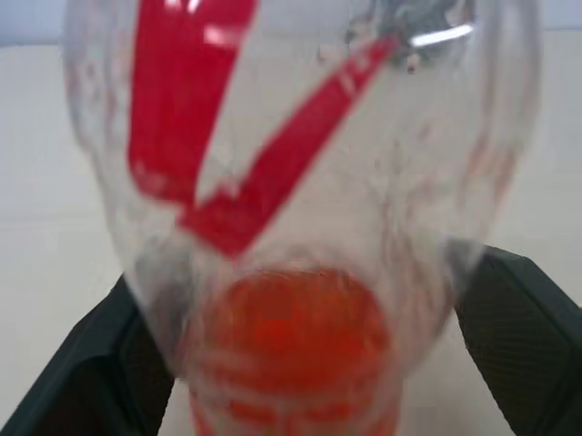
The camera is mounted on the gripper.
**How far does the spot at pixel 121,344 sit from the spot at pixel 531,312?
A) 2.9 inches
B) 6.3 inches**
A

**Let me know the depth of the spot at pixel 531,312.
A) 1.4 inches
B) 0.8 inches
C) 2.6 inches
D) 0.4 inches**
C

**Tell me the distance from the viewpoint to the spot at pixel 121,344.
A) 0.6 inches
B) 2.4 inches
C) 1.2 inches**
B

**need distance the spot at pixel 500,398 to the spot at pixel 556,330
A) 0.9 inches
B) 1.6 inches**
A

